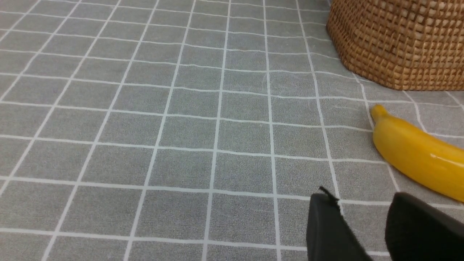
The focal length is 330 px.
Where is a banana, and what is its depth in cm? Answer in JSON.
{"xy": [427, 158], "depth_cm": 23.8}
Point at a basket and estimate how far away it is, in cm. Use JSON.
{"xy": [397, 37], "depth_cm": 30.8}
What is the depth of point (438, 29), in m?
0.293
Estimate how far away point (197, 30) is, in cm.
39.8
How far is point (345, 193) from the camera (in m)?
0.243
